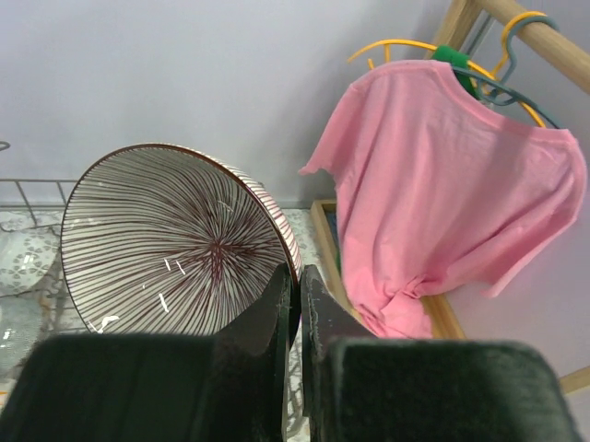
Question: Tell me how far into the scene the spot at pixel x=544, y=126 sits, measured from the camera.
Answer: Its depth is about 50.3 cm.

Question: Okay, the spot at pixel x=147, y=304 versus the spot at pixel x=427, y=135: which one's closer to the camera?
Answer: The nearer one is the spot at pixel x=147, y=304.

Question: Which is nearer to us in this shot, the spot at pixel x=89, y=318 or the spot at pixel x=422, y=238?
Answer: I'd say the spot at pixel x=89, y=318.

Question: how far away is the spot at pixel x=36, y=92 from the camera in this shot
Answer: 60.6 cm from the camera.

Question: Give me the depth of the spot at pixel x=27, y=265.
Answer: Maybe 56.9 cm.

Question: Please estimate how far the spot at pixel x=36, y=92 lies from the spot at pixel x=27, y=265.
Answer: 29.3 cm

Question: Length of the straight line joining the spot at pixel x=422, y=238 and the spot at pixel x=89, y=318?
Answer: About 65.4 cm apart.

